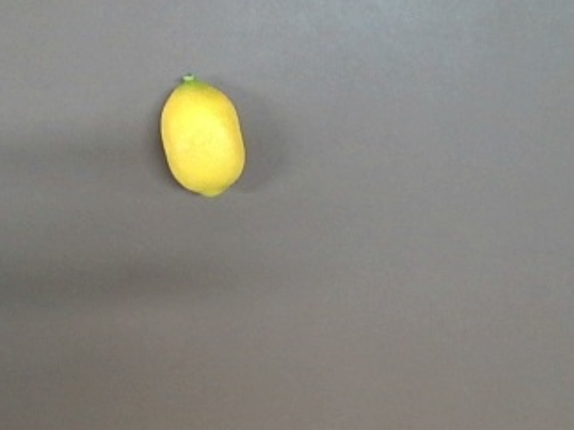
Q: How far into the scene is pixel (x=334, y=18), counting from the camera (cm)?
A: 54.5 centimeters
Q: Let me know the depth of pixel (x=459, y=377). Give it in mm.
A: 620 millimeters
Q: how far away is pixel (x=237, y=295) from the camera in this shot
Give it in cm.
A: 59.0 centimeters
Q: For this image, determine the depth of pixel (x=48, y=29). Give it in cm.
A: 53.2 centimeters
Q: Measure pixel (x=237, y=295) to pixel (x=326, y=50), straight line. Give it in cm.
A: 21.5 centimeters
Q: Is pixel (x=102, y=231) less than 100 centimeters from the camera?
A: yes
